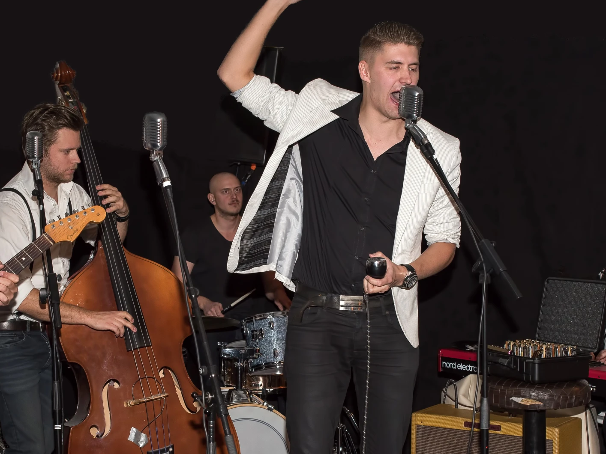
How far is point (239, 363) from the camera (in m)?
4.65
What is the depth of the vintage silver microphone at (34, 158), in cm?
303.5
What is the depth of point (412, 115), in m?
2.50
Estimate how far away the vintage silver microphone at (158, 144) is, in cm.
237.9
